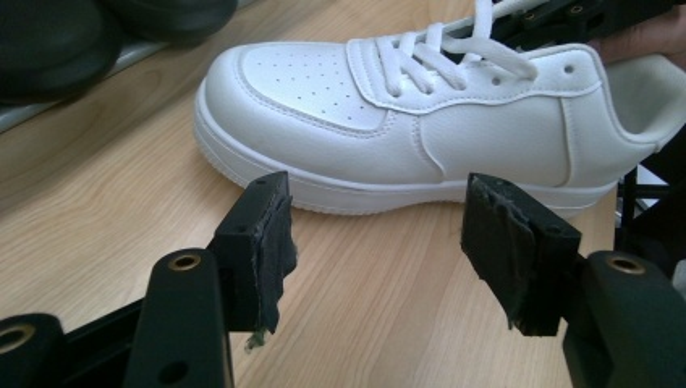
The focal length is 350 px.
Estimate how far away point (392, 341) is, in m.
0.190
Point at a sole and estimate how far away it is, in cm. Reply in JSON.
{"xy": [322, 194], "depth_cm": 18.9}
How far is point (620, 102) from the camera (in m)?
0.197
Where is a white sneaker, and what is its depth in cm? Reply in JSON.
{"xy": [379, 118], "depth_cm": 17.0}
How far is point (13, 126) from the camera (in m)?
0.184
